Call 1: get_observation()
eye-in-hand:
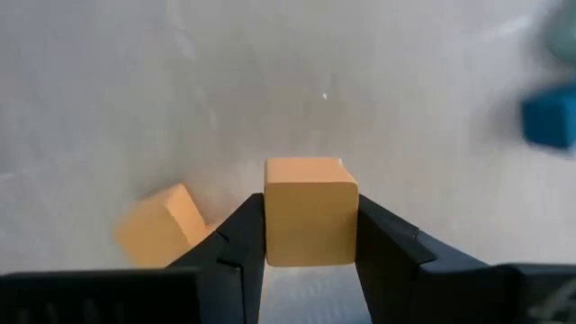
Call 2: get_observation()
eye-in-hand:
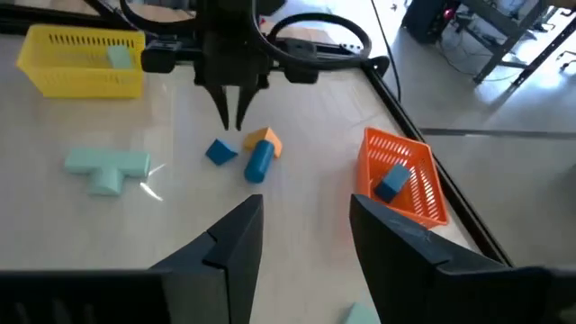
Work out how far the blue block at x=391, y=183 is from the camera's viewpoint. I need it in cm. 42.2
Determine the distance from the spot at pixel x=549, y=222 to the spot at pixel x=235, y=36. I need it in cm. 231.1
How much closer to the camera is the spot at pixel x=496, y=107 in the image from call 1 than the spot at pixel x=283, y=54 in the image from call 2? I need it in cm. 8.3
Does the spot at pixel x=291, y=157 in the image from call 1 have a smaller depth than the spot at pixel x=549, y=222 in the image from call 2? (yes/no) Yes.
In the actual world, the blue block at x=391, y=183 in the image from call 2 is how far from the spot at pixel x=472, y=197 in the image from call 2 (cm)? 166.9
